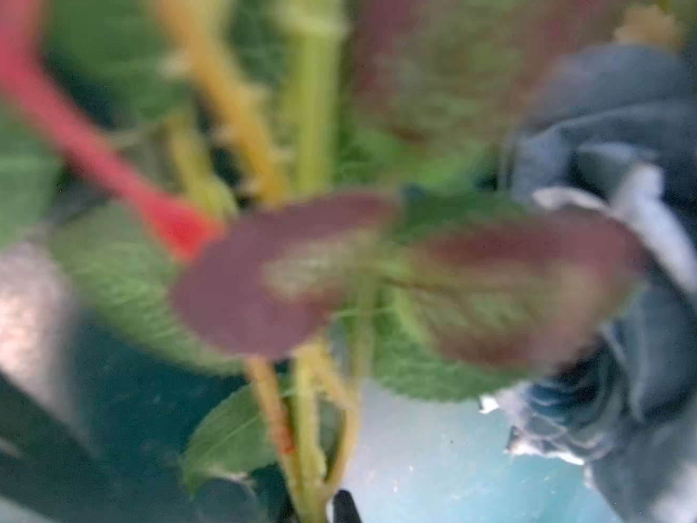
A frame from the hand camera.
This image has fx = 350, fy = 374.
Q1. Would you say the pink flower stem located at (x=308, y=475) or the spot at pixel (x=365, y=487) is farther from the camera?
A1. The spot at pixel (x=365, y=487).

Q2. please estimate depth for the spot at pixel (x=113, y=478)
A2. About 6.2 centimetres.

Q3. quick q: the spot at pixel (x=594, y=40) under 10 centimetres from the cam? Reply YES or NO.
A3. YES.

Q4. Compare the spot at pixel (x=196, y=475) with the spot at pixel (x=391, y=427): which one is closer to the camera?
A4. The spot at pixel (x=196, y=475).

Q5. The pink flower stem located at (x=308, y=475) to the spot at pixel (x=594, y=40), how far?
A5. About 8.7 centimetres.

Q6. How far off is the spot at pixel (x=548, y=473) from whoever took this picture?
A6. About 13.2 centimetres.

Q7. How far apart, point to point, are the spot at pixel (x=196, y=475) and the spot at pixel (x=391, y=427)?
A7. About 4.8 centimetres.

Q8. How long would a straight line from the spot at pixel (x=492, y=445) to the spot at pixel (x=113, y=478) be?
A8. About 10.4 centimetres.

